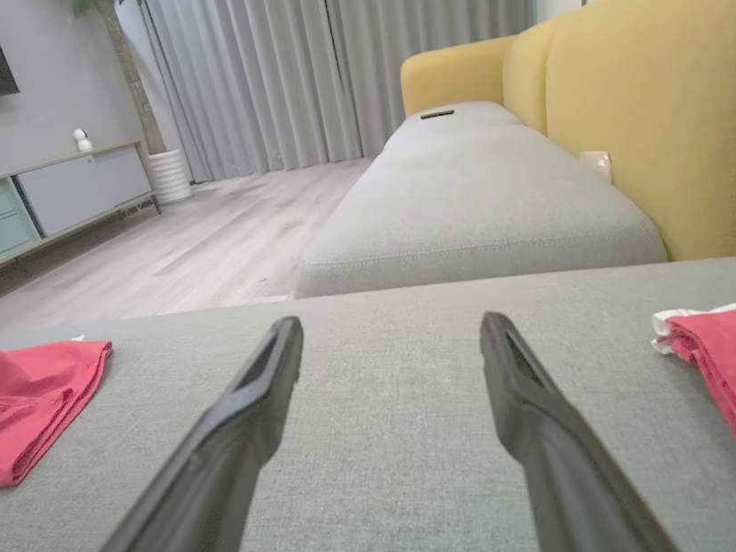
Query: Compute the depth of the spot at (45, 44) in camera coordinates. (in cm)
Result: 277.5
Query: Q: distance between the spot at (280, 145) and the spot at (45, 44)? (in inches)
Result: 66.7
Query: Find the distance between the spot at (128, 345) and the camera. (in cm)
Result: 44.5
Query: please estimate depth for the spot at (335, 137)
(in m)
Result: 3.823
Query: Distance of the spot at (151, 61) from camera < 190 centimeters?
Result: No
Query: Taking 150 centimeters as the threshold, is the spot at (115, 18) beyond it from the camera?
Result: Yes
